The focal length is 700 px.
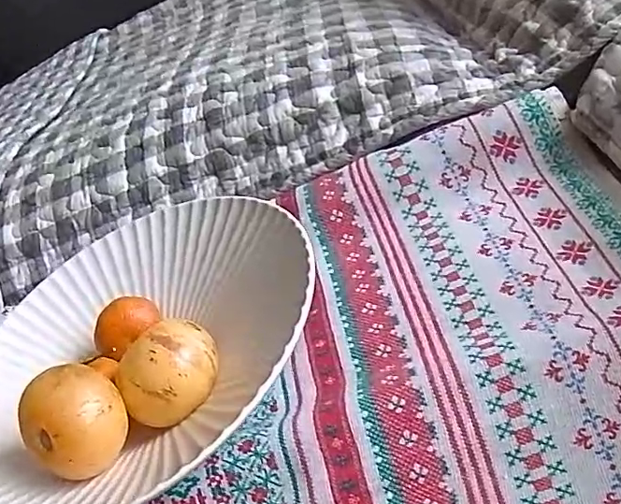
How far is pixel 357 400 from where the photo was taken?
269 millimetres

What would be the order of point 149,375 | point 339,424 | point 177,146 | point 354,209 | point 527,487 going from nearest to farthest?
point 527,487 → point 339,424 → point 149,375 → point 354,209 → point 177,146

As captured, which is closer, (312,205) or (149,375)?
(149,375)

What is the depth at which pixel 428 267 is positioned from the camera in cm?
32.8

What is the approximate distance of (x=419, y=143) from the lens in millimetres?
375

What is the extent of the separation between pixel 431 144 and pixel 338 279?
0.091 m

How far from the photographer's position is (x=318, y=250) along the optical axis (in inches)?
14.67

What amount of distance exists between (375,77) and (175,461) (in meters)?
0.268

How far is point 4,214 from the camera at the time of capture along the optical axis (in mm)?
487

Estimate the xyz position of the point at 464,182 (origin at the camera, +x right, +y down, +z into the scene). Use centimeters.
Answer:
(8.1, -3.8, 36.4)

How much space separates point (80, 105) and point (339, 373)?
45.1cm

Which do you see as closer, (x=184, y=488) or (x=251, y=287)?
(x=184, y=488)

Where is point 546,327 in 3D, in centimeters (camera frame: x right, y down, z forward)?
(9.4, 2.7, 26.5)

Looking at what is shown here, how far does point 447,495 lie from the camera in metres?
0.234

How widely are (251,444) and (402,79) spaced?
240 mm

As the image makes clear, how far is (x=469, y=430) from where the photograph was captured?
247 millimetres

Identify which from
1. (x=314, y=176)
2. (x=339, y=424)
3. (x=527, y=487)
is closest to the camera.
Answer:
(x=527, y=487)

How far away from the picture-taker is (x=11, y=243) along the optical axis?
47.4 centimetres

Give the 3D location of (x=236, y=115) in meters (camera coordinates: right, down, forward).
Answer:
(-0.047, -0.090, 0.448)

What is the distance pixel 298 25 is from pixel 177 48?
17.5cm

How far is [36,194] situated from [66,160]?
34 mm

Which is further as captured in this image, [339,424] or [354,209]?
[354,209]

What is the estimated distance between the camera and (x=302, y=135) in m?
0.422
